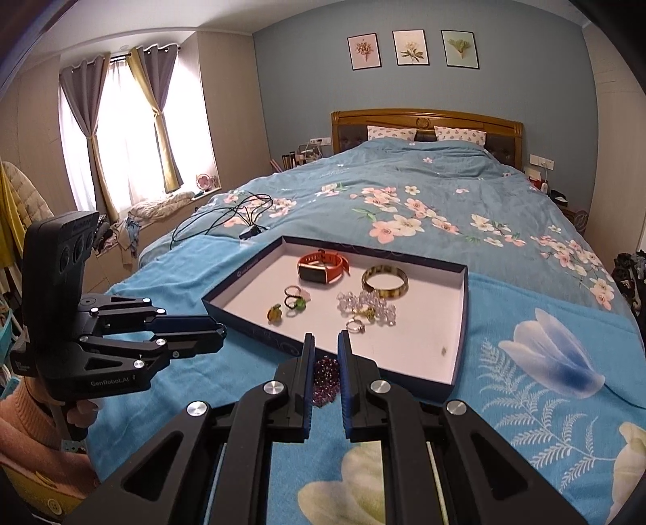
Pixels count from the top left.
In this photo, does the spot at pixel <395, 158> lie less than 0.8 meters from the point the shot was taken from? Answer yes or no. no
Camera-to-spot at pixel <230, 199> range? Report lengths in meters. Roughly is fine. 1.1
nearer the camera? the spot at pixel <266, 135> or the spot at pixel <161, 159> spot at pixel <161, 159>
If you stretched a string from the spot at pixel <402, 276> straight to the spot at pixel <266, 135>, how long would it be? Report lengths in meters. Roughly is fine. 3.0
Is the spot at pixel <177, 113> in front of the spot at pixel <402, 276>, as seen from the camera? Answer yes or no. no
